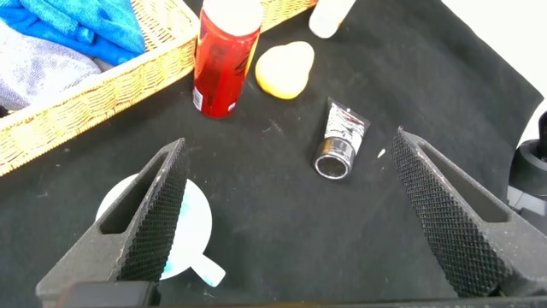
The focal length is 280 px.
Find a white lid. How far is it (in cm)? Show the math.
Pixel: (234, 15)
Opposite edges: (208, 17), (261, 17)
Apparent size = 261 − 208 = 53 px
Actual size ≈ 4.7 cm
Depth = focal length × actual size ÷ apparent size = 280 × 4.7 ÷ 53 = 24.8 cm
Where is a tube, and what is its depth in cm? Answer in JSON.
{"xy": [348, 125], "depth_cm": 38.1}
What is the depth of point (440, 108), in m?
0.499
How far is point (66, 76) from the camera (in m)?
0.259
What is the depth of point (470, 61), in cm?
58.9
